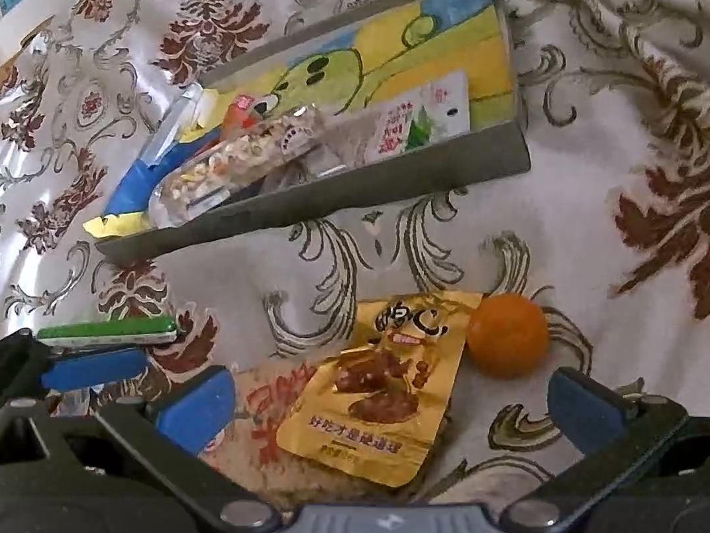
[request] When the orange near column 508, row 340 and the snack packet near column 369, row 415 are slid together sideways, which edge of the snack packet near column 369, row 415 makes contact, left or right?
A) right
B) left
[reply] A
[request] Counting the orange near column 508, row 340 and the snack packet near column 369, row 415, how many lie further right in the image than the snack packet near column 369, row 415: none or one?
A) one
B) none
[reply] A
